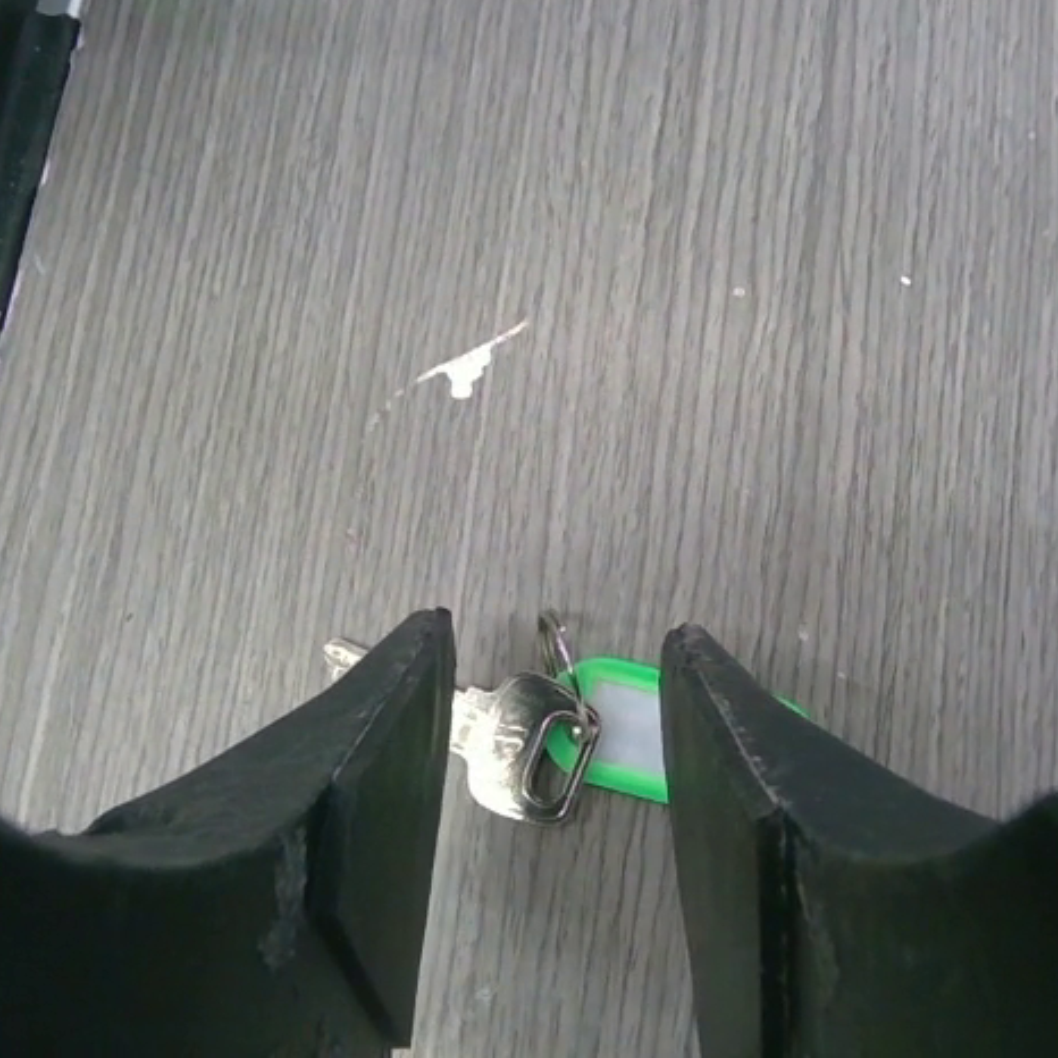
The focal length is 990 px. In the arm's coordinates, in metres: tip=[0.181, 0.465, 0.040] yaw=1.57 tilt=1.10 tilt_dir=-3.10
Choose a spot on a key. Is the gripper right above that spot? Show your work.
Key: pixel (511, 743)
Where the gripper would land: (565, 658)
Gap right in the picture: about -0.009 m
Gap up in the picture: about -0.014 m
Picture right, in the arm's axes = (cos(yaw), sin(yaw)) = (cos(1.57), sin(1.57)) = (0.001, 1.000)
Picture up, in the arm's axes = (-sin(yaw), cos(yaw)) = (-1.000, 0.001)
Move = gap right * picture right + gap up * picture up = -0.009 * (0.001, 1.000) + (-0.014) * (-1.000, 0.001) = (0.014, -0.009) m
Goal = tip + move = (0.181, 0.465) + (0.014, -0.009) = (0.195, 0.456) m
Length of the move = sqrt(0.014^2 + (-0.009)^2) = 0.017 m
Lined up (within 0.02 m)? 0.017 < 0.02, so yes
